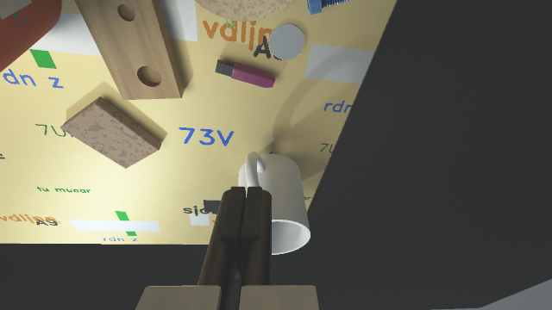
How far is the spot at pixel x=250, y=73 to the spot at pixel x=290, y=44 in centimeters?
About 3.6 centimetres.
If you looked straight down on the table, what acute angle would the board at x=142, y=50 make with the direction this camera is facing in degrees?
About 4 degrees.
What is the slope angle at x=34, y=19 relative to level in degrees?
About 87 degrees.
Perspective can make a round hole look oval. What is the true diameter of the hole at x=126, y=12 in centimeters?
About 1.0 centimetres.
